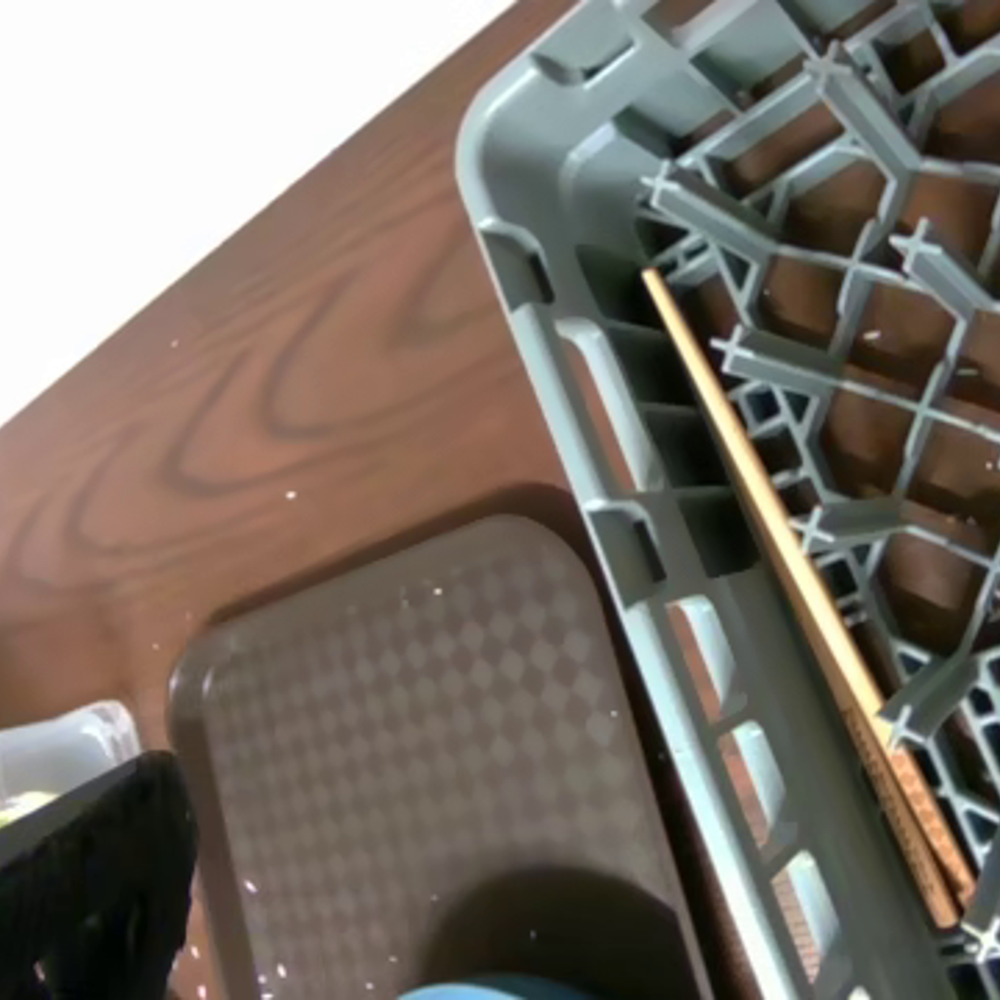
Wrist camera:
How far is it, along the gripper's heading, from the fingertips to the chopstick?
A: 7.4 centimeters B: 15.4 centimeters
B
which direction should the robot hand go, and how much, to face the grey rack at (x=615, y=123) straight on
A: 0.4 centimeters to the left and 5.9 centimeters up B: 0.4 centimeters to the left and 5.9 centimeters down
A
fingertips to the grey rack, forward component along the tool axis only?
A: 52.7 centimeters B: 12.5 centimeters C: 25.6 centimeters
C
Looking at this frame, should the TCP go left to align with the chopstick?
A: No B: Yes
A
